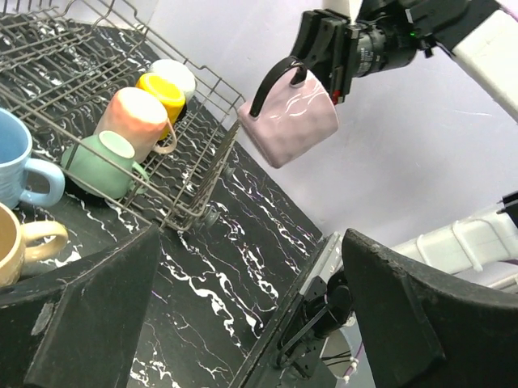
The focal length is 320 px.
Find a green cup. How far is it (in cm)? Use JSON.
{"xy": [87, 166], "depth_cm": 39.6}
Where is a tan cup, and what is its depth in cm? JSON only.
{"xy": [17, 236], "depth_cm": 26.5}
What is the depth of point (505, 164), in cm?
59.1
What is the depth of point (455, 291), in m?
0.076
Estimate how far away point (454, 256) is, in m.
0.390
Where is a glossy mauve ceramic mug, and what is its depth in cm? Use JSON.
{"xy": [290, 116], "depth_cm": 32.8}
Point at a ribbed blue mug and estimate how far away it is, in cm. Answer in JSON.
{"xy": [17, 162], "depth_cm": 30.9}
